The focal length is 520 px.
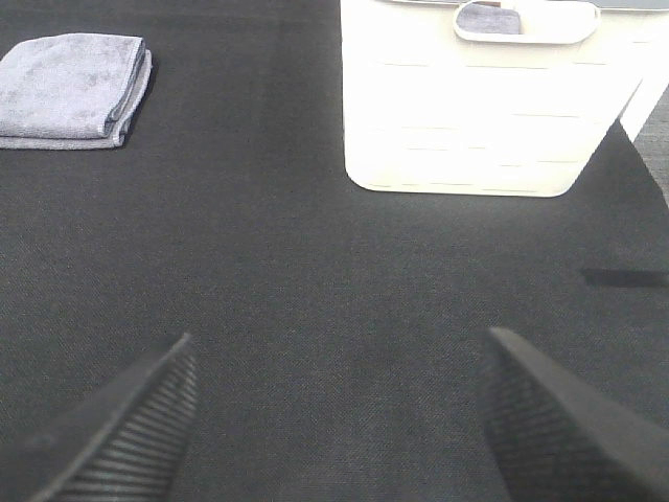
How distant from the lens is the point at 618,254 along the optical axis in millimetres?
440

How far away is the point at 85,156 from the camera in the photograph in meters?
0.516

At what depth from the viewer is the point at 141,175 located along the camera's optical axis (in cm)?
50.1

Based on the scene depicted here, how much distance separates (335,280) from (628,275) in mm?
237

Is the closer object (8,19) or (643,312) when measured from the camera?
(643,312)

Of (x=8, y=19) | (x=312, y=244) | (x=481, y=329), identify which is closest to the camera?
(x=481, y=329)

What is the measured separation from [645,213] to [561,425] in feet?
1.486

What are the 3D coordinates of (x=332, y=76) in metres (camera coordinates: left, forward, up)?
(0.002, 0.616, 0.184)

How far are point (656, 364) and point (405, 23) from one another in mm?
295

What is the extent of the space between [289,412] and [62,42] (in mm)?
501

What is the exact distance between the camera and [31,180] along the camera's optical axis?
0.493 metres

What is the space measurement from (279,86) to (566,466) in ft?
1.848

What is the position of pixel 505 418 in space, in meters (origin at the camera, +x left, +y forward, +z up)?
(-0.036, 0.110, -0.039)

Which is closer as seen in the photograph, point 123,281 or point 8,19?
point 123,281

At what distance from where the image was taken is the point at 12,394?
1.176 feet

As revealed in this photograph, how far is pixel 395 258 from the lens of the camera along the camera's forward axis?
44.0cm

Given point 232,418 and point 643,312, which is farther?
point 643,312

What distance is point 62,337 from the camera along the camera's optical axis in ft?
1.270

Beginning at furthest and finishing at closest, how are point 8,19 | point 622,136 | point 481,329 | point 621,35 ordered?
1. point 8,19
2. point 622,136
3. point 481,329
4. point 621,35

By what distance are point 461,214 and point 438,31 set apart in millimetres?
182

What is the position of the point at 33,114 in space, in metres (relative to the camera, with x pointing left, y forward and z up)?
(0.300, 0.527, 0.118)

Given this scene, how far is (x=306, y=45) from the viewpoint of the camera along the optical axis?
0.662 meters

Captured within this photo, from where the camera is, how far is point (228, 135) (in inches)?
21.38
